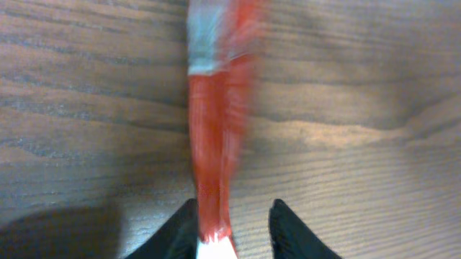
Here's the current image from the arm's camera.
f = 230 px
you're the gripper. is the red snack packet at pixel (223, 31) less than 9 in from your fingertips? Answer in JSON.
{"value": true}
